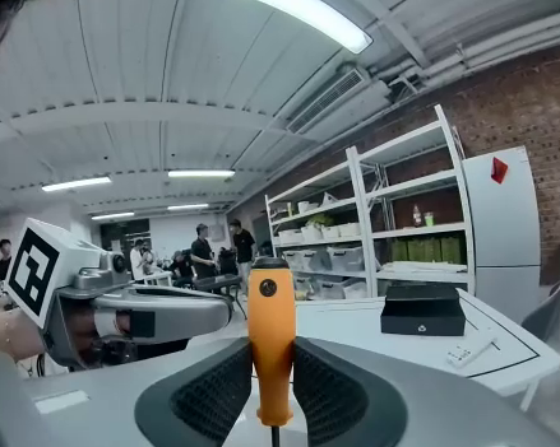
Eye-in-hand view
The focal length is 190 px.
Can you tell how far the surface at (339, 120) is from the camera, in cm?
249.7 cm

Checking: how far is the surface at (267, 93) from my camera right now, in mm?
2259 mm

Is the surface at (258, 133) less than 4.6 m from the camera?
yes

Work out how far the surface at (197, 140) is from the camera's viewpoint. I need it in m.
3.029 m

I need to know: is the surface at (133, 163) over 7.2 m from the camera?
no

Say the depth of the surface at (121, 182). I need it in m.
3.534 m

